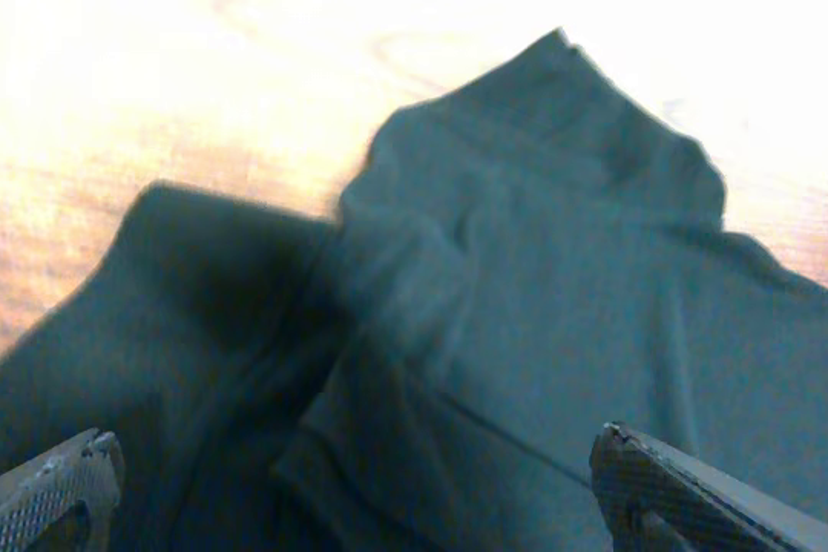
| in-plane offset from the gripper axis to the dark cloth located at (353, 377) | left 0.1 inches / down 1.5 inches |
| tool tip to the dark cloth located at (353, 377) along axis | 2.8 inches |
